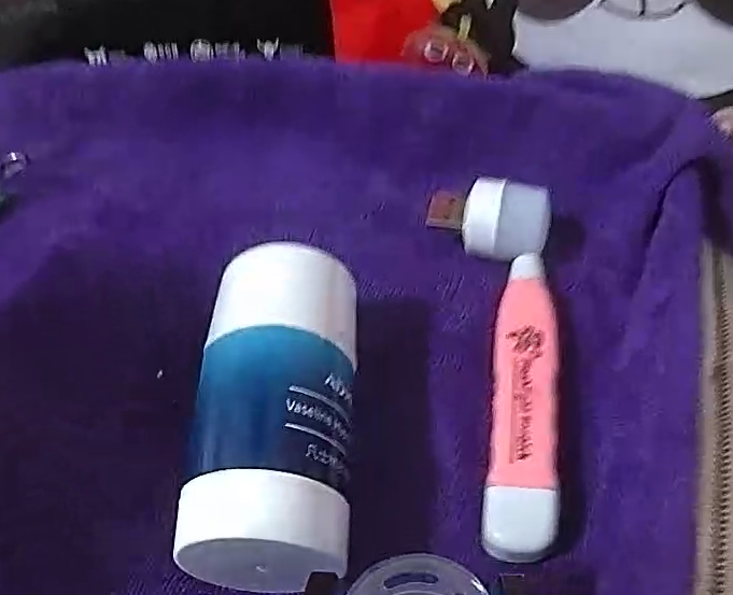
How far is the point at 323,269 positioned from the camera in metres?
0.16

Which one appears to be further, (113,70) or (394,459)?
(113,70)

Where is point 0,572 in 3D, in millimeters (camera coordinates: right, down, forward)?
(-99, 67, 145)

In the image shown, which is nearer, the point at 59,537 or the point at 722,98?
the point at 59,537

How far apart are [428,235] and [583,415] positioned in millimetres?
78

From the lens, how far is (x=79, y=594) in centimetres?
13.9

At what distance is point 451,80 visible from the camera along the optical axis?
0.702 feet

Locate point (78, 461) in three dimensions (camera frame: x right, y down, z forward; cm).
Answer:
(-8.0, 4.2, 16.6)

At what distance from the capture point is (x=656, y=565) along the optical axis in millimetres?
104

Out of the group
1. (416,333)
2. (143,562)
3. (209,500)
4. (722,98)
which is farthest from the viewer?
(722,98)

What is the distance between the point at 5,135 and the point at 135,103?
0.250ft

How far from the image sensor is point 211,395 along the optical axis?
0.454ft

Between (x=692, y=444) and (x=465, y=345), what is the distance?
7.2 centimetres

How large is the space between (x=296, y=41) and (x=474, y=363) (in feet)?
0.58

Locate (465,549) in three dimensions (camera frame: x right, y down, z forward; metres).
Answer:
(0.022, 0.056, 0.139)

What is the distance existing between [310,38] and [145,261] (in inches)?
4.97

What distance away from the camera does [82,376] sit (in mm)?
185

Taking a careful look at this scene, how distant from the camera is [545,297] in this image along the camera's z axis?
173mm

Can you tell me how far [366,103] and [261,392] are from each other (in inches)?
5.00

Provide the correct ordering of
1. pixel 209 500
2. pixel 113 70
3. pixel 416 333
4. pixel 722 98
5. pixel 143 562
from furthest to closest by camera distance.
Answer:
pixel 113 70 → pixel 722 98 → pixel 416 333 → pixel 143 562 → pixel 209 500

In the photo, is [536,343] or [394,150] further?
[394,150]

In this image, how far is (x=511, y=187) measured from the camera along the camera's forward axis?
0.619 feet

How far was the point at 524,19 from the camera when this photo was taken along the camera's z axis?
0.22 meters
